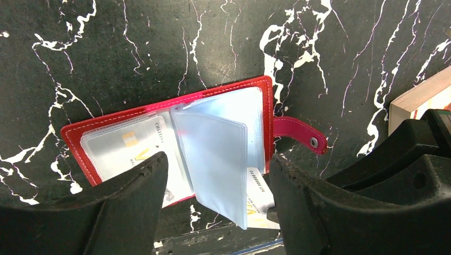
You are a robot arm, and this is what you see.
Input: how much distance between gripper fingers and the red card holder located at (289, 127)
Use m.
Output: 0.091 meters
